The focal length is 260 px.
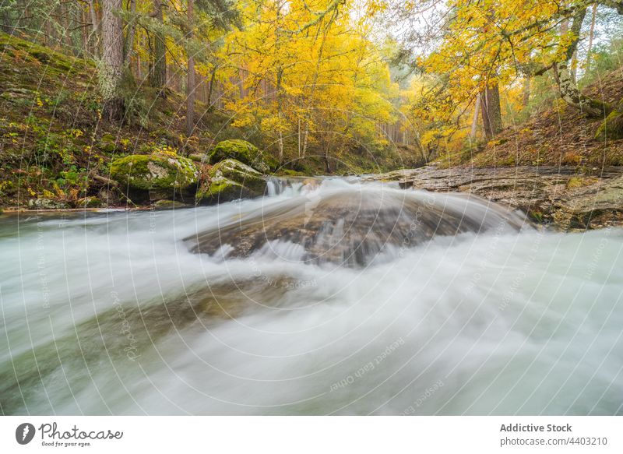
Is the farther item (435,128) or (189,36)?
(189,36)

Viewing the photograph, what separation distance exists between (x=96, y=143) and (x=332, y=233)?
782cm

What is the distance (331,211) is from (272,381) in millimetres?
3606

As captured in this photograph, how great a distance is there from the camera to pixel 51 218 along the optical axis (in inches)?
225

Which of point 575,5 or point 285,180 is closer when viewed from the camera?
point 575,5

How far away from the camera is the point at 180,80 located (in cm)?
2012

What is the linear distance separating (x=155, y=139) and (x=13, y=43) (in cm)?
666

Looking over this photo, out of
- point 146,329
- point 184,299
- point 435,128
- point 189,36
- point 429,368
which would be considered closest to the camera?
point 429,368

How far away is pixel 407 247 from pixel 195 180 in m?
6.70

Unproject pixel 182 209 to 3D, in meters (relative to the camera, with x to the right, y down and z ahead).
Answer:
(-3.71, -0.52, 7.37)

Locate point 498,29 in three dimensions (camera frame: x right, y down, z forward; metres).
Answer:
(2.60, -2.75, 3.57)

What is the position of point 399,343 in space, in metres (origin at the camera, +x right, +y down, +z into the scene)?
(0.85, 1.13, 2.48)

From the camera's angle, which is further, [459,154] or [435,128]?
[459,154]

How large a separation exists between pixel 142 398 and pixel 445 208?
19.1 ft

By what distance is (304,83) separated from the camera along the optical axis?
12.5 m

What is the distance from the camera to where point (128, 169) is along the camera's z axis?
22.7 feet

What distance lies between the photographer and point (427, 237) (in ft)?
14.9

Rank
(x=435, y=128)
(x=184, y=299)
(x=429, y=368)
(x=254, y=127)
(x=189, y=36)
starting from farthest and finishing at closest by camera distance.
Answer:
(x=254, y=127) > (x=189, y=36) > (x=435, y=128) > (x=184, y=299) > (x=429, y=368)

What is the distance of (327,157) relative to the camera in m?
18.3

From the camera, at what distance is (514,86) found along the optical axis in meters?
11.2

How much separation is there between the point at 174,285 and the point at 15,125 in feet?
23.1

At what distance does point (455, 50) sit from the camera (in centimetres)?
387

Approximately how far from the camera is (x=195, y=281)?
3.63 m
